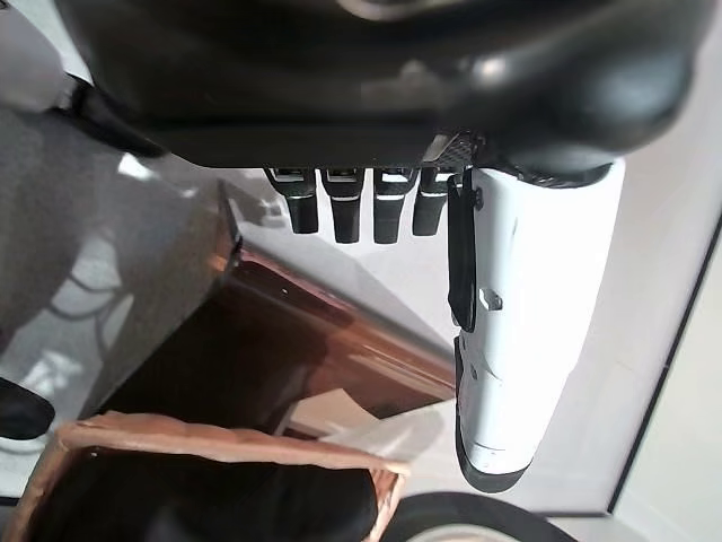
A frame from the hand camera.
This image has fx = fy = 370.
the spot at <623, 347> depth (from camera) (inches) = 47.3
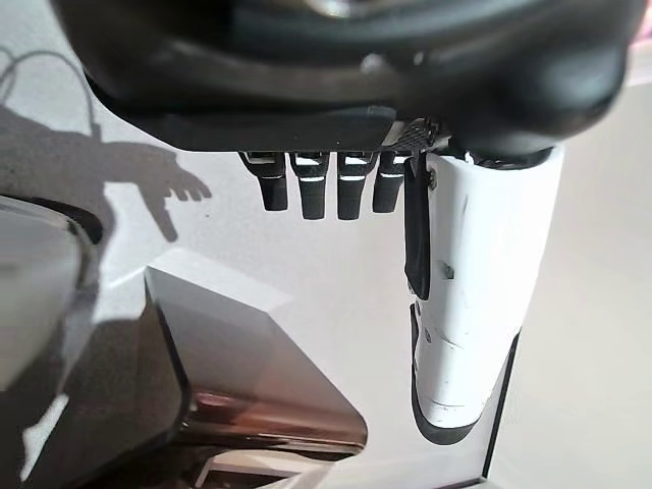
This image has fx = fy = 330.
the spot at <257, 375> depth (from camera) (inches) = 15.1
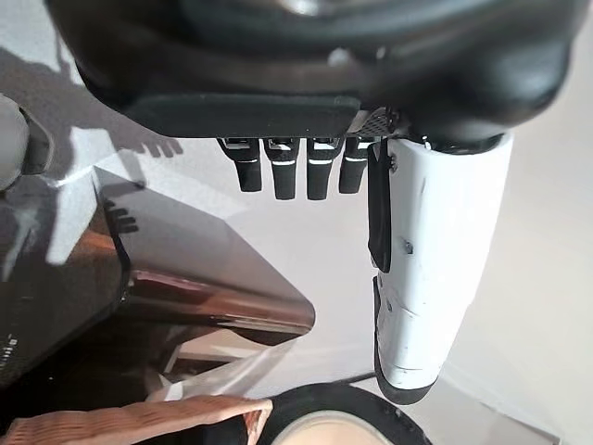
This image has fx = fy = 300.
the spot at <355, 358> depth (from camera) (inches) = 47.1
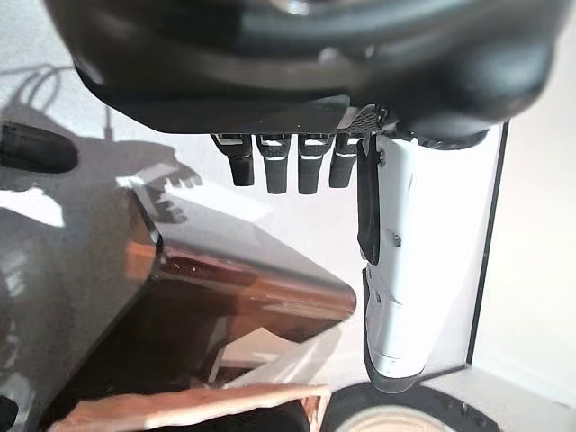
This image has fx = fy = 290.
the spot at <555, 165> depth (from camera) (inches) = 43.4
